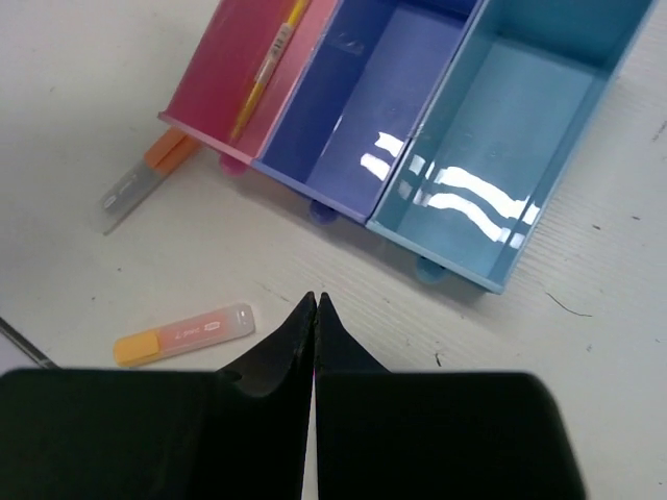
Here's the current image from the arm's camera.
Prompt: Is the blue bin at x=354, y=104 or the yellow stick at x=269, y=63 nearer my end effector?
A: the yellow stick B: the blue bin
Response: B

